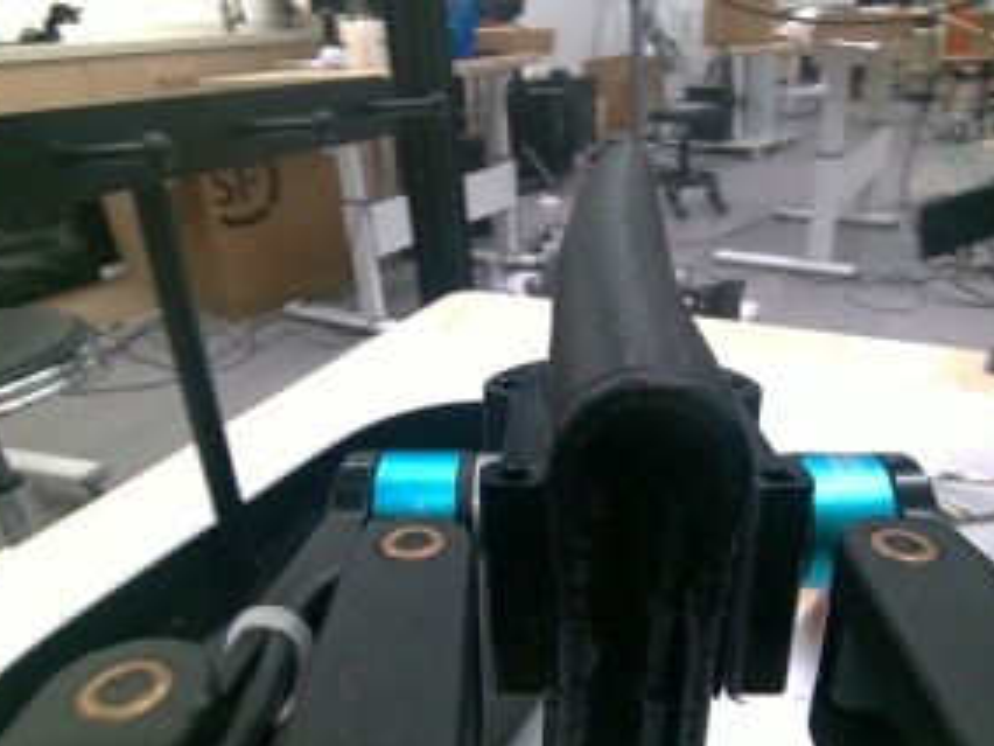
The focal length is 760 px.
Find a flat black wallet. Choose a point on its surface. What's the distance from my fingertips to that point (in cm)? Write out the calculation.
Where the fingertips would meet: pixel (614, 470), depth ≈ 11.4 cm
Flat black wallet: pixel (631, 401), depth ≈ 6.9 cm
Ahead = object depth - fingertip depth = 6.9 - 11.4 = -4.5 cm
Right of the fingertips ≈ -0.2 cm
Down from the fingertips ≈ -0.9 cm
Distance = √(ahead² + right² + down²) = √((-4.5)² + (-0.2)² + (-0.9)²) = 4.6 cm
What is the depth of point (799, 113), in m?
4.736
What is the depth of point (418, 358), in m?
0.543
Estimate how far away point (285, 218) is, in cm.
241.4
